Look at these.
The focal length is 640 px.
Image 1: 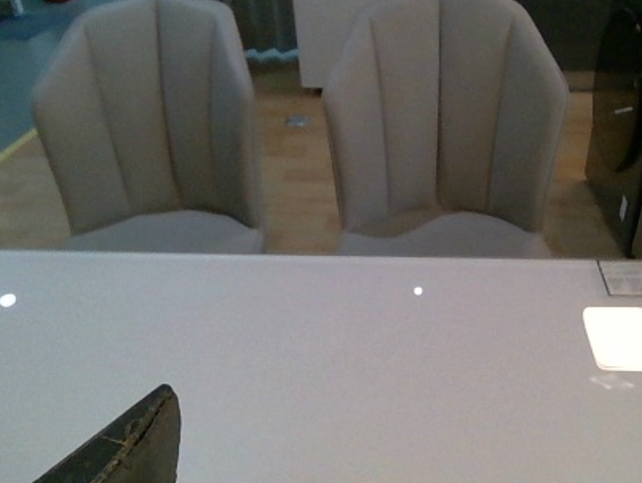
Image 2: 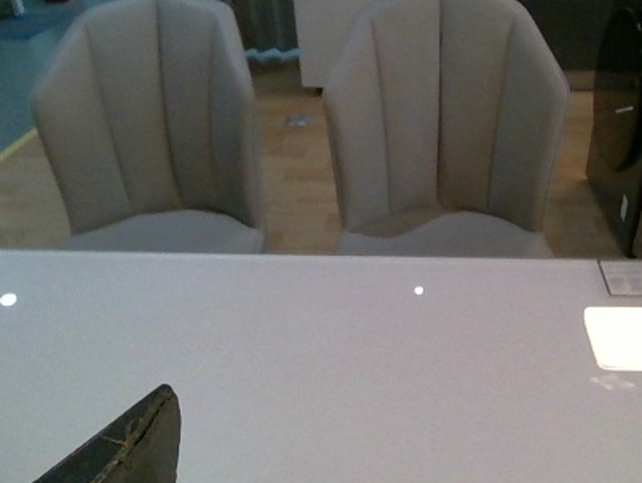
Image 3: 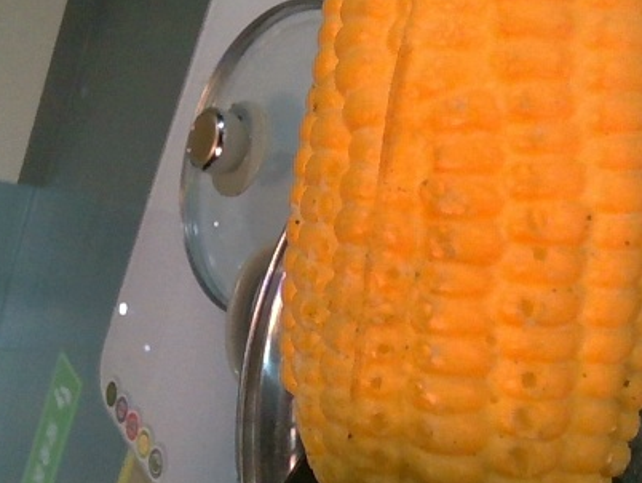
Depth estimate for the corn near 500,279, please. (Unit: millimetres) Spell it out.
Sixty-three millimetres

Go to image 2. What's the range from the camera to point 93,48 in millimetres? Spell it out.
One thousand two hundred twenty-three millimetres

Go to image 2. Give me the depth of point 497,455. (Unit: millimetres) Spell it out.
Five hundred fifteen millimetres

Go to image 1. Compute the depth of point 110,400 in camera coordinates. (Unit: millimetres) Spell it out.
Six hundred sixteen millimetres

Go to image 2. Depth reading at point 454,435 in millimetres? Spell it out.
Five hundred thirty-nine millimetres

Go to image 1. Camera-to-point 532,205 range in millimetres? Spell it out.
One thousand one hundred forty-six millimetres

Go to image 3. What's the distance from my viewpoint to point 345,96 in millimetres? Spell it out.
Seventy-three millimetres

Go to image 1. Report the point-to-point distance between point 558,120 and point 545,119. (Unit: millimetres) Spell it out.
Twenty-two millimetres

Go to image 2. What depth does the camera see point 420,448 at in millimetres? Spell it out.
Five hundred twenty-eight millimetres

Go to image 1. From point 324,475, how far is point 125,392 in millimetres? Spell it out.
Two hundred twenty-seven millimetres

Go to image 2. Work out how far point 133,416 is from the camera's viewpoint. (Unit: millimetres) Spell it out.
Ninety-one millimetres

